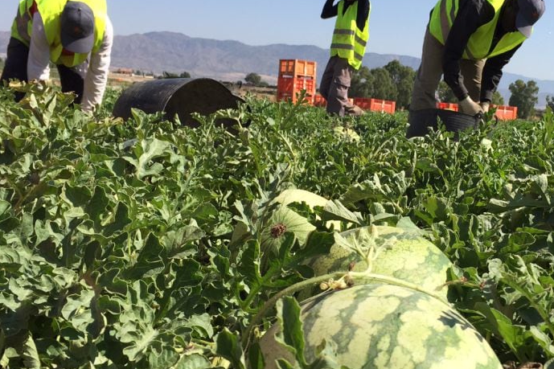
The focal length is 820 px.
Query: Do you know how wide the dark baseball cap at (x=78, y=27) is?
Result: about 15 cm
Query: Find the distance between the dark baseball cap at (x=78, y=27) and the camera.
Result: about 357 cm
